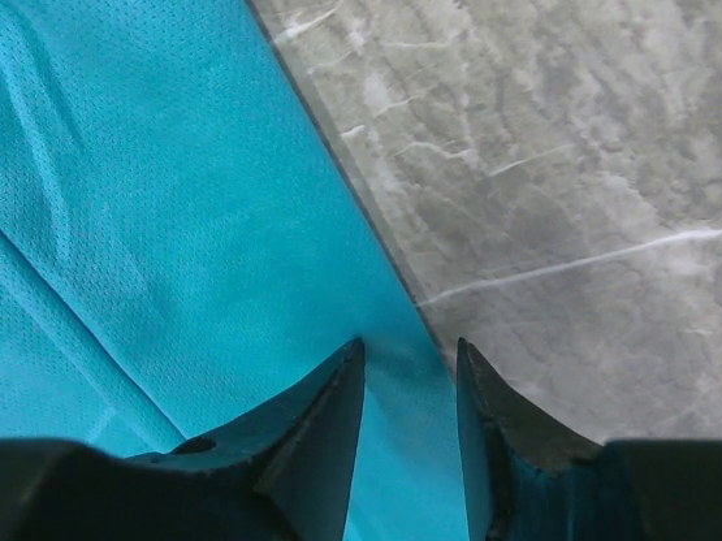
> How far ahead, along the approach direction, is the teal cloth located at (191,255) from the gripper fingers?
0.010 meters
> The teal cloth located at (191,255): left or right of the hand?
left
